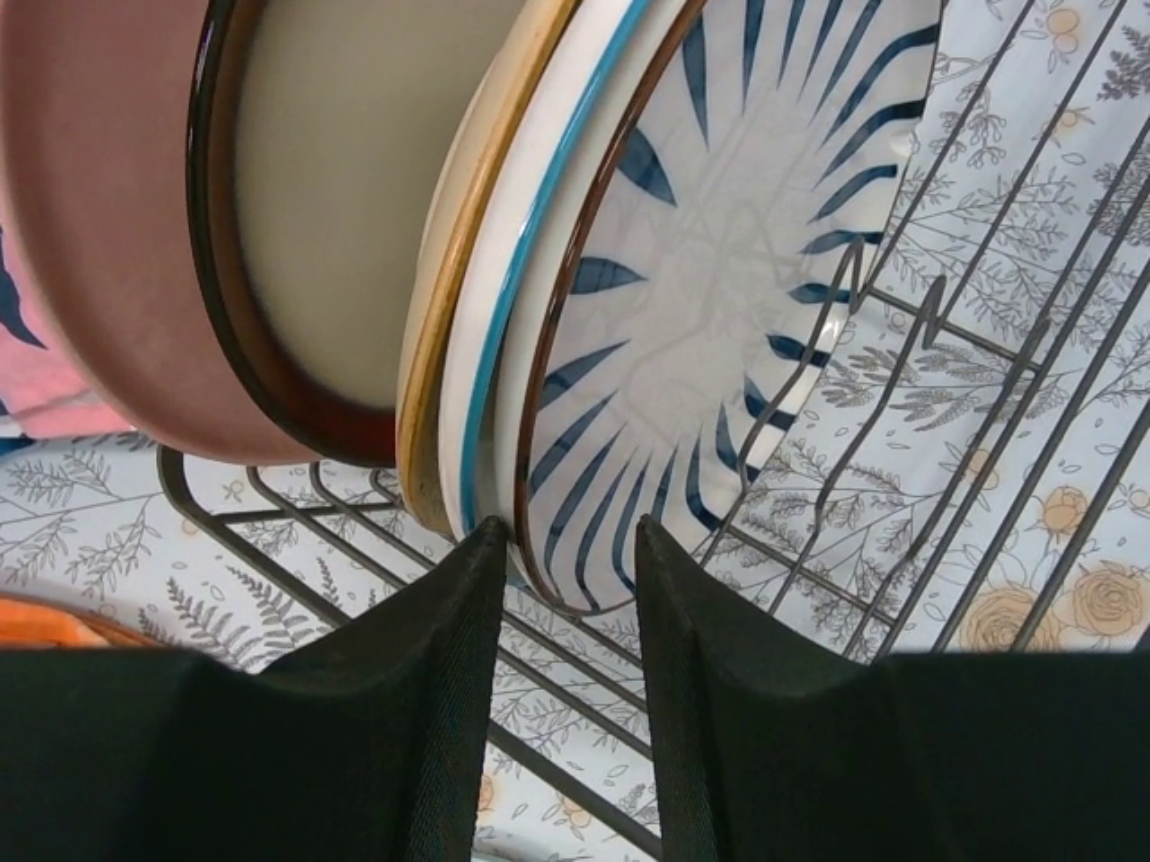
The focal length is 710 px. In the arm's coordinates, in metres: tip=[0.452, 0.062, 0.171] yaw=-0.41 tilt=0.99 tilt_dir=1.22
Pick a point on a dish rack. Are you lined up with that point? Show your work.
Dish rack: pixel (588, 656)
Where the gripper would land, going straight down: (583, 527)
Gap right in the picture ≈ -0.009 m
Gap up in the picture ≈ -0.055 m
Picture right, in the arm's axes = (cos(yaw), sin(yaw)) = (cos(-0.41), sin(-0.41)) = (0.917, -0.399)
Picture up, in the arm's axes = (-sin(yaw), cos(yaw)) = (0.399, 0.917)
Move = gap right × picture right + gap up × picture up = -0.009 × (0.917, -0.399) + (-0.055) × (0.399, 0.917) = (-0.030, -0.047) m
Goal = tip + move = (0.452, 0.062) + (-0.030, -0.047) = (0.422, 0.015) m
Distance to move = √((-0.030)² + (-0.047)²) = 0.056 m
Lined up (within 0.02 m)? 0.056 ≥ 0.02, so no
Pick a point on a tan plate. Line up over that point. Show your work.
Tan plate: pixel (493, 117)
Where the gripper would land, going straight down: (583, 527)
Gap right in the picture ≈ -0.007 m
Gap up in the picture ≈ 0.067 m
Picture right, in the arm's axes = (cos(yaw), sin(yaw)) = (cos(-0.41), sin(-0.41)) = (0.917, -0.399)
Picture up, in the arm's axes = (-sin(yaw), cos(yaw)) = (0.399, 0.917)
Move = gap right × picture right + gap up × picture up = -0.007 × (0.917, -0.399) + 0.067 × (0.399, 0.917) = (0.020, 0.064) m
Goal = tip + move = (0.452, 0.062) + (0.020, 0.064) = (0.472, 0.126) m
Distance to move = √(0.020² + 0.064²) = 0.067 m
Lined up to begin with (within 0.02 m)? 0.067 ≥ 0.02, so no
